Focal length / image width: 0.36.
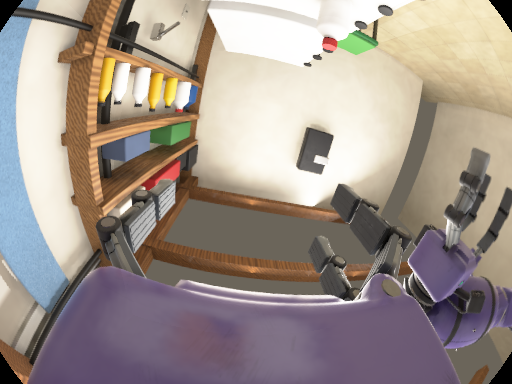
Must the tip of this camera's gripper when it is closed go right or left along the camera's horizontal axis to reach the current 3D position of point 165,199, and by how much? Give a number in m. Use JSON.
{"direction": "left", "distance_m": 0.061}

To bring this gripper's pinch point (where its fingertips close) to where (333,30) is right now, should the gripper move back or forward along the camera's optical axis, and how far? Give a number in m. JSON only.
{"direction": "forward", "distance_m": 0.219}

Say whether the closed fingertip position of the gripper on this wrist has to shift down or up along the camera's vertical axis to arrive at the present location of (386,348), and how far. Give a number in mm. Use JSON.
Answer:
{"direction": "down", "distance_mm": 18}

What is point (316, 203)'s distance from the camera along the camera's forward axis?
262.4 cm

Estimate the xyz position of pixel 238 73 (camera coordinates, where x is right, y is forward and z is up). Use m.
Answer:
(-0.208, 1.843, 1.411)

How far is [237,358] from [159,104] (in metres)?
1.853

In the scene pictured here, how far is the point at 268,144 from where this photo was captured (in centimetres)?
223.8

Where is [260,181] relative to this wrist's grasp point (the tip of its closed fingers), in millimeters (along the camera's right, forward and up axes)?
(64, 2307, 154)

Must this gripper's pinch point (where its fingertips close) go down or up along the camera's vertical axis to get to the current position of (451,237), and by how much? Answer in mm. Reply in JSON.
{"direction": "down", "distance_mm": 34}

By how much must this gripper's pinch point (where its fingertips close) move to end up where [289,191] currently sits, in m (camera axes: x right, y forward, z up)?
(0.474, 2.381, 0.020)

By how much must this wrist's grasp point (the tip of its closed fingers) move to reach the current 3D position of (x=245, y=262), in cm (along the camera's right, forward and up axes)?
(-7.0, 106.1, -48.1)

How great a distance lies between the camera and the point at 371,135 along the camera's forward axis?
217.4 centimetres

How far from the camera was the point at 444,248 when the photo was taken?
0.120 metres

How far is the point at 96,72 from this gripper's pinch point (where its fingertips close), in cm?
82.0

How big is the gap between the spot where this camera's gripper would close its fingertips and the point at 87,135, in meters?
0.786

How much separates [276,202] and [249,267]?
1.080 metres

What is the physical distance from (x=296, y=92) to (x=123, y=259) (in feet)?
7.656

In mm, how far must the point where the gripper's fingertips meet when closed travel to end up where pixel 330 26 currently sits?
604

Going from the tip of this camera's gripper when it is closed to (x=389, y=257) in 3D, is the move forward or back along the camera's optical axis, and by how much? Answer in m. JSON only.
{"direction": "back", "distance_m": 0.092}

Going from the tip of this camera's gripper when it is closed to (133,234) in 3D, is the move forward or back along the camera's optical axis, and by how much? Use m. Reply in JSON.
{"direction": "back", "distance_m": 0.067}
